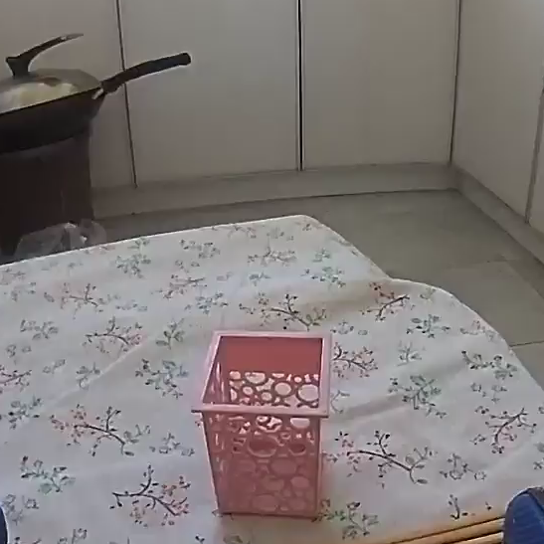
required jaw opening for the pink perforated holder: 6.8 centimeters
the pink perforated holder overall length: 12.0 centimeters
